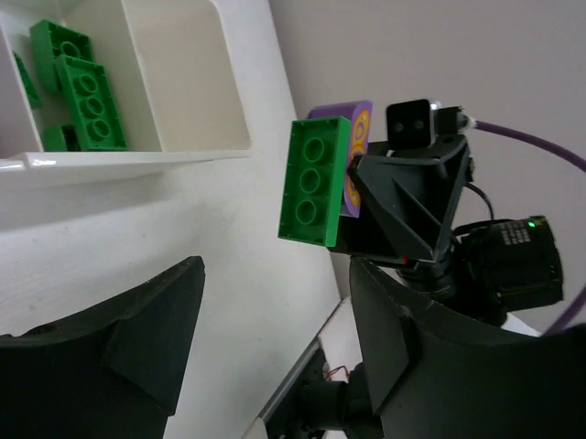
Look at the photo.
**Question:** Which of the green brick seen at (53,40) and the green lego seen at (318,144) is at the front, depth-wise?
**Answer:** the green lego

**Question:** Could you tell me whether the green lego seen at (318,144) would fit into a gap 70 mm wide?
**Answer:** yes

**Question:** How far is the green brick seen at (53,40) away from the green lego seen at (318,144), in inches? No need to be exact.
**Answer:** around 8 in

